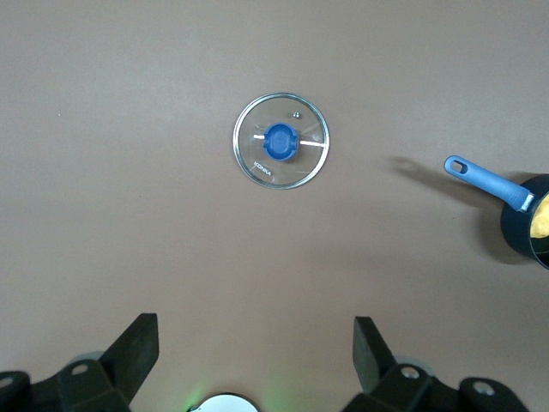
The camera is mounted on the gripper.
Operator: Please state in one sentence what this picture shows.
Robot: The picture shows a round glass lid with a blue knob and a partly visible dark pot with a blue handle on a plain surface, with black gripper parts at the lower edge.
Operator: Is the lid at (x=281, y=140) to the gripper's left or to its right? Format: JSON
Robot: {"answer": "right"}
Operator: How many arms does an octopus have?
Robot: An octopus has eight arms.
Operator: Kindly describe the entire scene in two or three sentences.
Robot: A transparent round lid with a blue knob rests on a plain greyish-beige surface. At the right edge, a dark blue pot with a lighter blue handle is partly in view, with something yellow inside it. Black gripper parts extend into the frame from the bottom, with a white rounded object partly visible between them.
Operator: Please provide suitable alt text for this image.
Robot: A glass lid and a blue-handled pot on a plain surface, viewed above a black gripper.
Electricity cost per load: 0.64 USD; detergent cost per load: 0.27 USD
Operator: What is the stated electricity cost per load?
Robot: 0.64 USD
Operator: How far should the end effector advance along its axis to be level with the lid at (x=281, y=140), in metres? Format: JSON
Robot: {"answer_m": 0.397}
